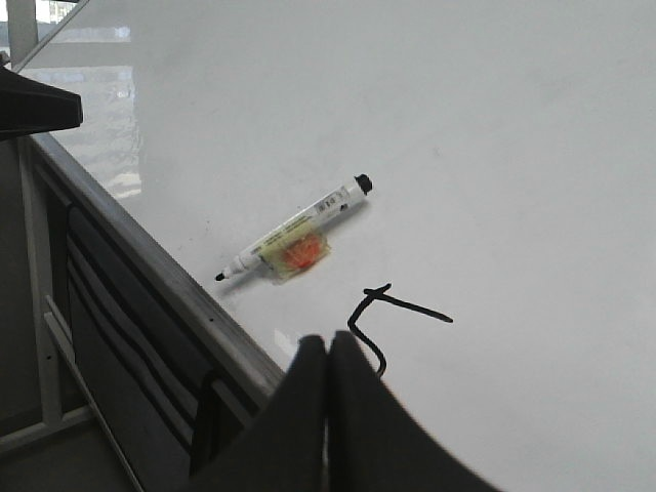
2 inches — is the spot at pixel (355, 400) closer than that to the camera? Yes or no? no
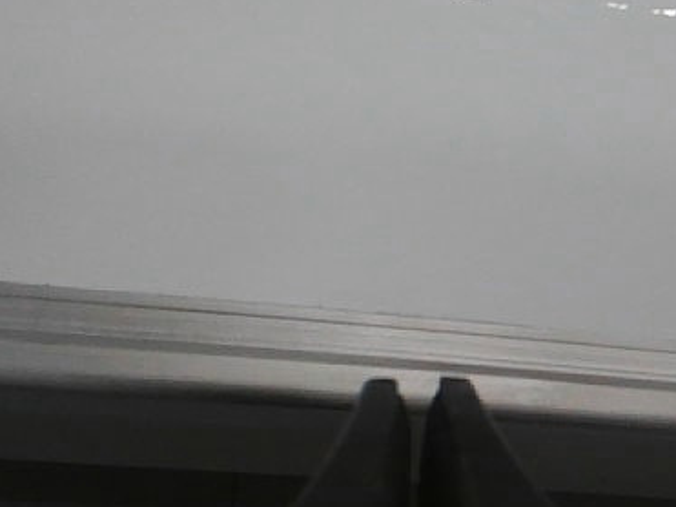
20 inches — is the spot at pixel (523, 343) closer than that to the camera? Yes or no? yes
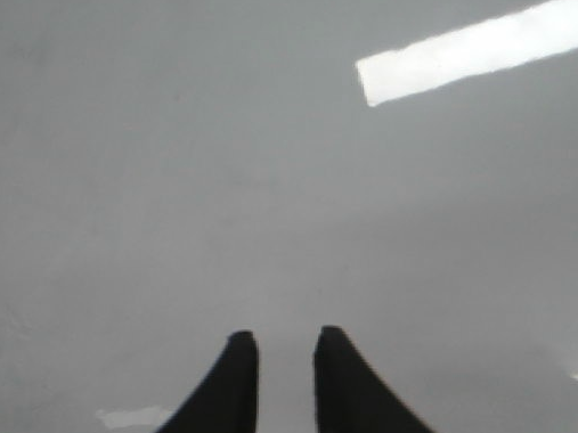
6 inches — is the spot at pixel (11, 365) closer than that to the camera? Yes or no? no
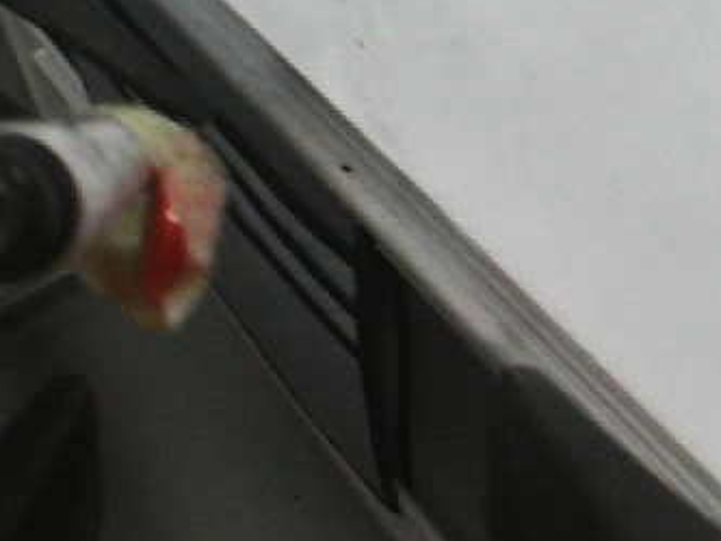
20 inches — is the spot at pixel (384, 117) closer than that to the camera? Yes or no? yes
